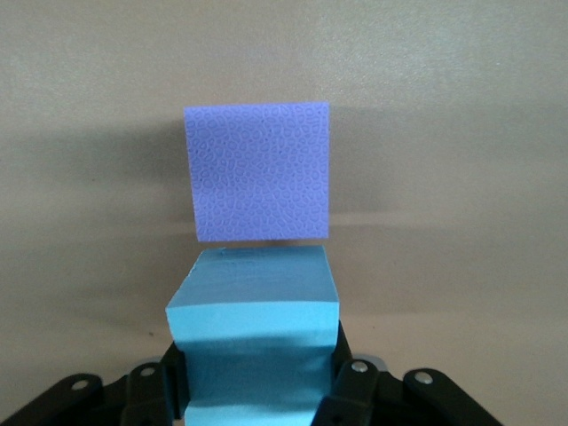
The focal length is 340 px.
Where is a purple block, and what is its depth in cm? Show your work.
Pixel: (258, 171)
Endpoints: (190, 174), (328, 170)
Apparent size = √((328 − 190)² + (174 − 170)²) = 138 px
Actual size ≈ 5.9 cm
Distance from the camera = focal length × actual size ÷ apparent size = 340 × 5.9 ÷ 138 = 14.5 cm
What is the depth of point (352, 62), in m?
0.192
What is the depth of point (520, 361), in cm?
24.8
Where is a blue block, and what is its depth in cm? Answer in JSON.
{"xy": [256, 333], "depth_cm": 12.4}
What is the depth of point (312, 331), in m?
0.124
